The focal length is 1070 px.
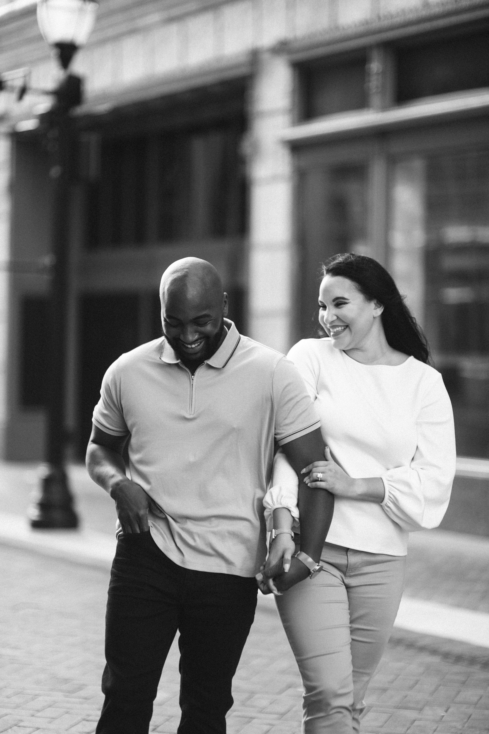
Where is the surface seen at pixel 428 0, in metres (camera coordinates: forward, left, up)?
(9.41, -1.62, 3.23)

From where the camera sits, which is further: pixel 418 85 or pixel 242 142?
pixel 242 142

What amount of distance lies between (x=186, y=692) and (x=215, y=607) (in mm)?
311

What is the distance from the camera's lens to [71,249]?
50.6 feet

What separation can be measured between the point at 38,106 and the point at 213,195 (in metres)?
3.08

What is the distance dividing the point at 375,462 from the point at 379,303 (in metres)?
0.54

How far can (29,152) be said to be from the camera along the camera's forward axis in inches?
602

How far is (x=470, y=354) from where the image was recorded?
9.75 meters

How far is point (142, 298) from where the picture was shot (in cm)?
1417

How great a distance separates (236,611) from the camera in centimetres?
324

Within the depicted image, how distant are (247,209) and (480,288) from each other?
3.97 metres

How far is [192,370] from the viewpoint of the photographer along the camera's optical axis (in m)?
3.20

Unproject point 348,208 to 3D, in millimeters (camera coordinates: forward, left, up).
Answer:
(10648, -1043, 1580)

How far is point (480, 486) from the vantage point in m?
9.27

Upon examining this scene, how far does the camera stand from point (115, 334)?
48.0ft

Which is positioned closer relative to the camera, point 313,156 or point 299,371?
point 299,371

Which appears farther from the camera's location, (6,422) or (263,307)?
(6,422)

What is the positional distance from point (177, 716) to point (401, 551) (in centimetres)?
186

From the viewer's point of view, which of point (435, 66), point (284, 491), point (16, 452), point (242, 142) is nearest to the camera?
point (284, 491)

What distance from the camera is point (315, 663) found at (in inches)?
126

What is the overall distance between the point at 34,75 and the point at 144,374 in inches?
498

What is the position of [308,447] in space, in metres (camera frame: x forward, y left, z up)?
(3.22, -0.19, -0.24)

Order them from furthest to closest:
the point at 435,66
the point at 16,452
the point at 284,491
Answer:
the point at 16,452
the point at 435,66
the point at 284,491
